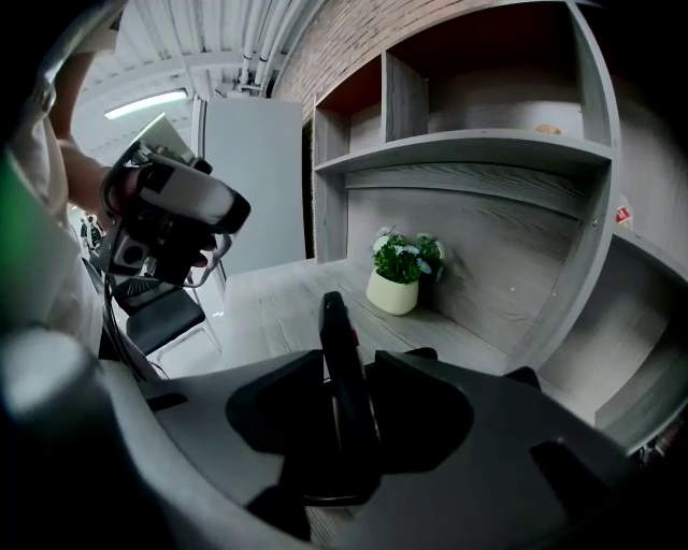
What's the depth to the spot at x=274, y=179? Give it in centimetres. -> 72.6
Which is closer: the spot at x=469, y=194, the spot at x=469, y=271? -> spot at x=469, y=194
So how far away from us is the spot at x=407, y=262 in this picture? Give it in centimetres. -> 31.8
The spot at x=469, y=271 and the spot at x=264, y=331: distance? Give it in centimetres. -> 43.1
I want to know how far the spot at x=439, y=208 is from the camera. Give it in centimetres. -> 30.8
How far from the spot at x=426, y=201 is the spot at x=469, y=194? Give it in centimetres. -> 9.7
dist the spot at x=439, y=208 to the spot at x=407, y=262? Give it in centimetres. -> 13.6
